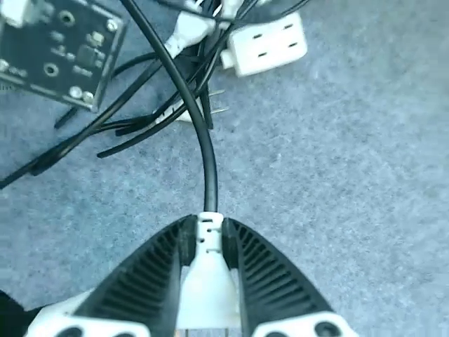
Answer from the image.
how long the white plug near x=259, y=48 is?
2.2 inches
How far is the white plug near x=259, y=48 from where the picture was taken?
8.1 inches
